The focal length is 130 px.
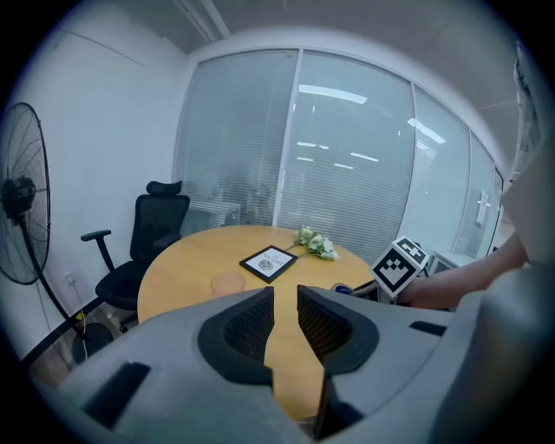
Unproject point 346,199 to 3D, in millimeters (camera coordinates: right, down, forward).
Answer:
(502, -184, 934)

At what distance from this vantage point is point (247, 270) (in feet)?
1.52

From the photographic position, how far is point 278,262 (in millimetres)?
525

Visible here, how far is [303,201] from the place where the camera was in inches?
38.63

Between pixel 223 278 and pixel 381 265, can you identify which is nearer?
pixel 381 265

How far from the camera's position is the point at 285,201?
1.00 metres

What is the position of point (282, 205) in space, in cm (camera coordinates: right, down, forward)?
(1.2, -13.9, 100.8)

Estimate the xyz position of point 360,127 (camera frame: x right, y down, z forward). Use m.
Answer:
(0.606, -0.727, 0.780)

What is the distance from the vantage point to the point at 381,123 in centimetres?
73.8

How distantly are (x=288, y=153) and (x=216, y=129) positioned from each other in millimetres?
670

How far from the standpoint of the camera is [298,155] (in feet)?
2.95

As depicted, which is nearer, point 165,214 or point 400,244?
point 400,244

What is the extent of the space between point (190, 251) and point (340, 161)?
108.3cm

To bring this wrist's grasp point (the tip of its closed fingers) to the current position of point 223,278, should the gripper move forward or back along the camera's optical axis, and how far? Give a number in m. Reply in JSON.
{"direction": "forward", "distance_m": 0.162}

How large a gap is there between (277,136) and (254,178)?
14.58 inches

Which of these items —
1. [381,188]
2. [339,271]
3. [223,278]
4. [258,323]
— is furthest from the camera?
[381,188]

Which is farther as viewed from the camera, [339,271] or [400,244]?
[339,271]

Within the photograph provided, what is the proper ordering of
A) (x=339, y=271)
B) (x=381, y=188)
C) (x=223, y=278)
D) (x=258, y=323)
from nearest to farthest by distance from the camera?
(x=258, y=323) < (x=223, y=278) < (x=339, y=271) < (x=381, y=188)

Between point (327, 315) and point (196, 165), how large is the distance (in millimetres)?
1372

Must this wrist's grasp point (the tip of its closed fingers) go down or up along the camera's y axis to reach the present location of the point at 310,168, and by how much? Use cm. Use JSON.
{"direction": "up", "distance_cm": 45.4}

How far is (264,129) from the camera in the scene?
0.89 m

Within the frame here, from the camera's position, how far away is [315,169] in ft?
2.99

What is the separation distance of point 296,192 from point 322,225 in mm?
330

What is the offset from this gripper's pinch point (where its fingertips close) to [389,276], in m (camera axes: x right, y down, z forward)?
(0.163, 0.031, 0.053)

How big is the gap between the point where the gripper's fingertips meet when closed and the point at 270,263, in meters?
0.42

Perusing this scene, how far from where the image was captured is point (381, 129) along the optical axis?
75.3 centimetres

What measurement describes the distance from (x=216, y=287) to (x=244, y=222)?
0.88 m
